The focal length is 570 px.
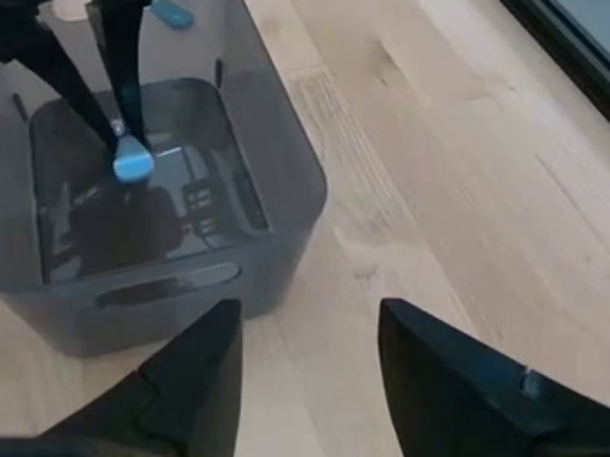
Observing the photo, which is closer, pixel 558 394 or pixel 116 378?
pixel 558 394

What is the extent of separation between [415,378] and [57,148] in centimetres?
29.5

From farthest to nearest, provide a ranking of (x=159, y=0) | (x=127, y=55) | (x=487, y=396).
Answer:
(x=159, y=0), (x=127, y=55), (x=487, y=396)

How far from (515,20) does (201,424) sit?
447mm

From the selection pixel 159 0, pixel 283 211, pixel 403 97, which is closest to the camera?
pixel 283 211

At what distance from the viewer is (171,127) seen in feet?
1.124

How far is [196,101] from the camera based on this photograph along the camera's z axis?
14.01 inches

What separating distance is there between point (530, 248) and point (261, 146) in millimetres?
157

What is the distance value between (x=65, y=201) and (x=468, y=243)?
22.2cm

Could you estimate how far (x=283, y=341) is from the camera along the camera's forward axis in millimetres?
276

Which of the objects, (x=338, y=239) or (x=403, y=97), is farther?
(x=403, y=97)

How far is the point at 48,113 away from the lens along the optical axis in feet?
1.111

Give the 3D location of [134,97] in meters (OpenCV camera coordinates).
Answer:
(-0.086, -0.066, 0.279)

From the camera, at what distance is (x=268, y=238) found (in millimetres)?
210

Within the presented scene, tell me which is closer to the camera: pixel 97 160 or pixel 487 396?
pixel 487 396

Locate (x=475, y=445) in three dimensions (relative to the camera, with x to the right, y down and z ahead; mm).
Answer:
(21, 26, 72)

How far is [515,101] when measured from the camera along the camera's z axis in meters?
0.388

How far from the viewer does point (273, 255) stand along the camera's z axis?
0.733ft

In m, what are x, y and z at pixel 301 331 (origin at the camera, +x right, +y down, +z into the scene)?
(-0.002, 0.050, 0.280)

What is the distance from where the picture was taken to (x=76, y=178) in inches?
12.40

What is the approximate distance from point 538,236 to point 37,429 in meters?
0.274

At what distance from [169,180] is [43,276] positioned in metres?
0.087

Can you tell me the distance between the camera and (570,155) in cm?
36.5
